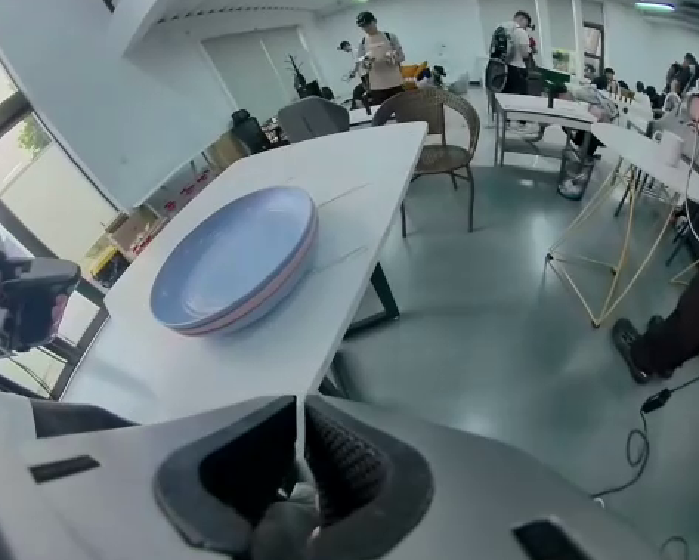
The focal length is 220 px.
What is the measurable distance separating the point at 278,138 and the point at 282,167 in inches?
146.76

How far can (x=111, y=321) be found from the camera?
0.324 m

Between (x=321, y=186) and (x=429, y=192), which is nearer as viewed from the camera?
(x=321, y=186)

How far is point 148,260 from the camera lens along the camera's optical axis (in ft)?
1.450

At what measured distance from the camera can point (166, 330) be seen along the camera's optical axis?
0.258 metres

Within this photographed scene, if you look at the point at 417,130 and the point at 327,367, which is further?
the point at 417,130

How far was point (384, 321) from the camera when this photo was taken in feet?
3.374

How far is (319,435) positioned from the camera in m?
0.080

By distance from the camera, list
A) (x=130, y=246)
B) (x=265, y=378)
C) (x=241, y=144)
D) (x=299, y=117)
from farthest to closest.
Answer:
(x=241, y=144)
(x=130, y=246)
(x=299, y=117)
(x=265, y=378)

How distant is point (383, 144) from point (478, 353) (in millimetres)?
834

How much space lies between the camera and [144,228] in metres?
1.672

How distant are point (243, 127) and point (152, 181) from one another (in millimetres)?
1638

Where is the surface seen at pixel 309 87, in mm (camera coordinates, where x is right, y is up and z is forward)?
(-652, 4039, 3815)

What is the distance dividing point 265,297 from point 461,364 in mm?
891

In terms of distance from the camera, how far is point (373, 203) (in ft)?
1.014

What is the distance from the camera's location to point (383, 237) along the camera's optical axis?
0.263m

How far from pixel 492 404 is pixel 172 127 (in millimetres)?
3860

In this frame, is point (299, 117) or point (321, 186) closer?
point (321, 186)

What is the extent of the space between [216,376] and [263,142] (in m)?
3.928

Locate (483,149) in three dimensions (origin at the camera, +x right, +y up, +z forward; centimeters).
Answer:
(128.8, 119.4, 183.6)

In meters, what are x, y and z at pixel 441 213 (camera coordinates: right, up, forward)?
(0.598, 0.426, 1.410)

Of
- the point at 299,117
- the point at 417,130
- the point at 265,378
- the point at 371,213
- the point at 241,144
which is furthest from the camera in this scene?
the point at 241,144

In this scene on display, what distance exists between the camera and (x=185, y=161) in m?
1.799
